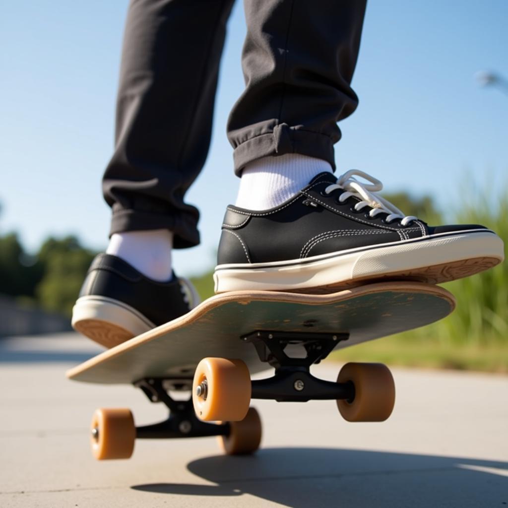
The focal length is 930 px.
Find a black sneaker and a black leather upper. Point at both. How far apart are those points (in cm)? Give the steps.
Black sneaker: at (344, 242), depth ≈ 90.8 cm
Black leather upper: at (311, 227), depth ≈ 93.2 cm
Offset across the image ≈ 3.4 cm
Depth offset = 93.2 - 90.8 = 2.4 cm
Distance = sqrt(offset across the image^2 + depth offset^2) = sqrt(3.4^2 + 2.4^2) = 4.2 cm
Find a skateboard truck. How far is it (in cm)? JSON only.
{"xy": [296, 367], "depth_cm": 97.0}
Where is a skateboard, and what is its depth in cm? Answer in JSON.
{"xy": [256, 348], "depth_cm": 97.2}
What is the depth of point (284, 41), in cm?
95.5
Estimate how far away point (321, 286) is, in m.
0.905
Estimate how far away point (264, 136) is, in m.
0.964
